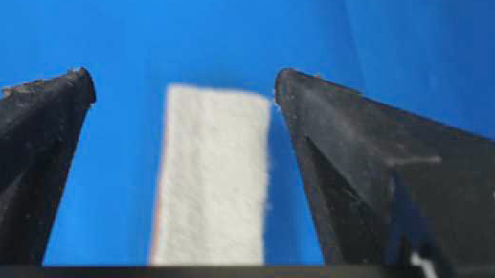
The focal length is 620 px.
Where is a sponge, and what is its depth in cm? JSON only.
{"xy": [212, 173], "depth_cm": 32.1}
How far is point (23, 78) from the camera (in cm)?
36.5
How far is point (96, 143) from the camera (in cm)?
35.1
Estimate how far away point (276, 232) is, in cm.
33.6
